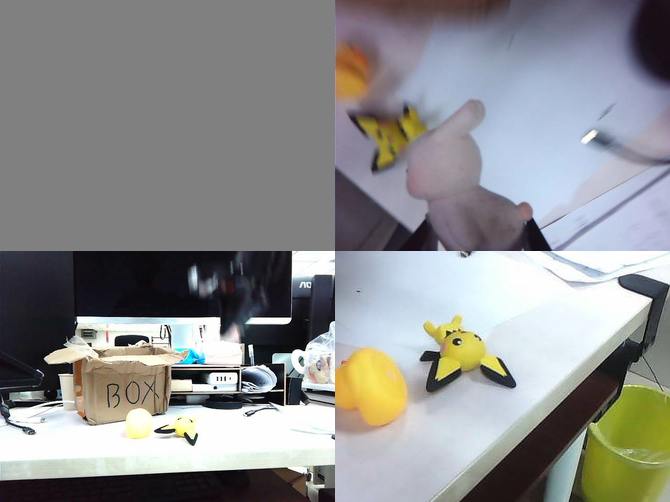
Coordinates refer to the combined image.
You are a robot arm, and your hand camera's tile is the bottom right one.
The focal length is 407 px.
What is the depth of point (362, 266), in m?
0.423
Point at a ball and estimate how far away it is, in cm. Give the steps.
Location: (365, 385)
Opposite edges: (345, 361), (393, 420)
Apparent span = sqrt((393 - 345)^2 + (420 - 361)^2) = 76 px
Real span: about 4.5 cm
Depth = focal length * real span / apparent span = 407 * 4.5 / 76 = 24.1 cm
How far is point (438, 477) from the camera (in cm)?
23.4
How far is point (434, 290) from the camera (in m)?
0.401
